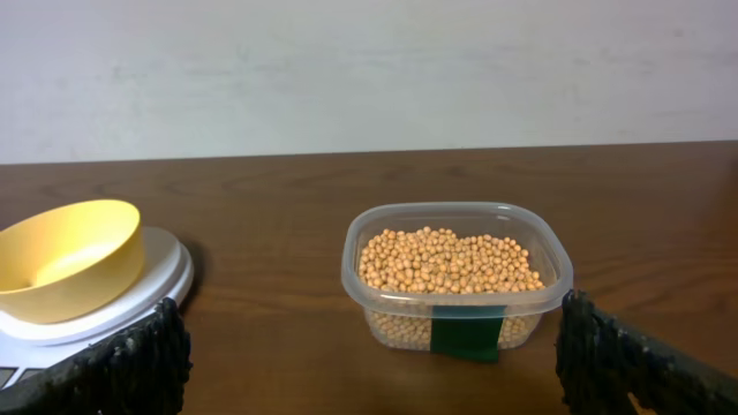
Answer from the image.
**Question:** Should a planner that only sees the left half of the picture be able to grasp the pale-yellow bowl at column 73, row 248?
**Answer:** yes

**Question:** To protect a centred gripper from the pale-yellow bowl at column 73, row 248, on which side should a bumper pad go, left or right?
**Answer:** left

